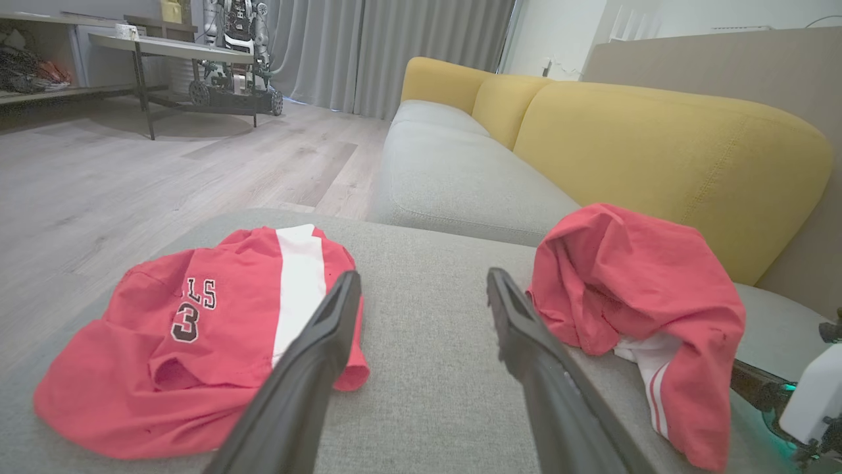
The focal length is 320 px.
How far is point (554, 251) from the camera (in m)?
0.313
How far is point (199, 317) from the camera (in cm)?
22.4
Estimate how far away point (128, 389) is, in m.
0.173
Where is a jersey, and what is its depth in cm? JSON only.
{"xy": [156, 376], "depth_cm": 17.9}
